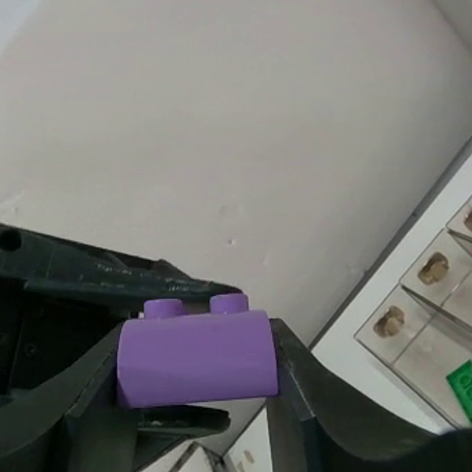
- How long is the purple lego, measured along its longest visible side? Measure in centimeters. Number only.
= 3.3
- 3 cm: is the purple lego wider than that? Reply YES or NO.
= NO
